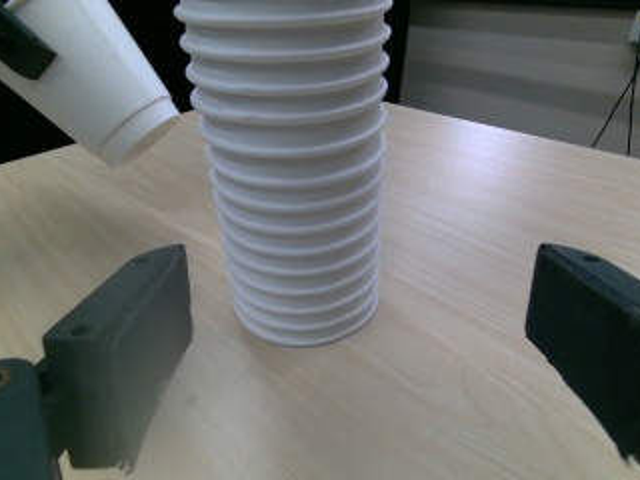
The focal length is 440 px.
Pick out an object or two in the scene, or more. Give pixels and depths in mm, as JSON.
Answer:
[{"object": "held cup", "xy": [99, 75], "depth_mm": 251}]

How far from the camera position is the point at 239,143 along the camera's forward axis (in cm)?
17.6

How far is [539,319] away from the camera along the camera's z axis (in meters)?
0.096

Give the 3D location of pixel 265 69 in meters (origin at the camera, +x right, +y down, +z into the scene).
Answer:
(-0.020, -0.062, 0.156)

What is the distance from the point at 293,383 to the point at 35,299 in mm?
180

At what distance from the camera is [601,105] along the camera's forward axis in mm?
1353

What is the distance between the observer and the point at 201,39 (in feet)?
0.530

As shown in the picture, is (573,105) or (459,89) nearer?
(573,105)

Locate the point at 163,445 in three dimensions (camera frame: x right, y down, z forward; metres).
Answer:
(-0.067, 0.088, 0.186)

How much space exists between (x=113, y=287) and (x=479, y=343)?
19.9 centimetres

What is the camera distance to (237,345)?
0.766ft

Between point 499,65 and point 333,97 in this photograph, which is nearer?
point 333,97

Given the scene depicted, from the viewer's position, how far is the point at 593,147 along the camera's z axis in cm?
140.3

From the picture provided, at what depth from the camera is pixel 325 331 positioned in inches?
8.94

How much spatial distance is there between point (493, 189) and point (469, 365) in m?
0.205

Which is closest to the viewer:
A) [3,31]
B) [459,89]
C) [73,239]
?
[3,31]

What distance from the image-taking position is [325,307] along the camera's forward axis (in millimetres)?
219

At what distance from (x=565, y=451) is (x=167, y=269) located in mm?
179
